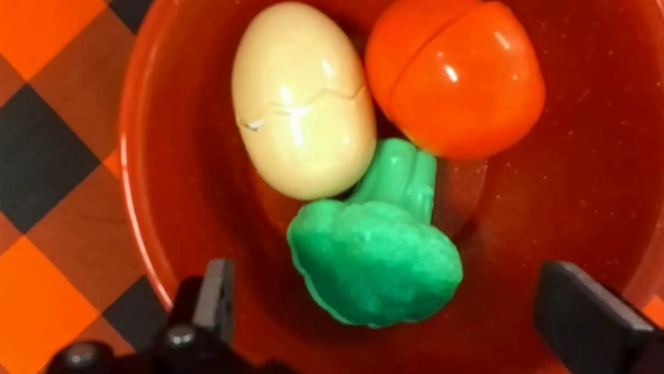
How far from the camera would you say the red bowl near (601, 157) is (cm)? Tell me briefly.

Roughly 18.4 centimeters from the viewpoint.

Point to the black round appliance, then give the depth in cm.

I can't see the black round appliance here.

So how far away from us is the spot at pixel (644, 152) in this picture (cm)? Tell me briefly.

It's about 17.1 centimeters away.

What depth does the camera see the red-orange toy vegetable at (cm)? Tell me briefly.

It's about 16.3 centimeters away.

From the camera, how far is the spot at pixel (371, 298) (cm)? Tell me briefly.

About 17.1 centimeters.

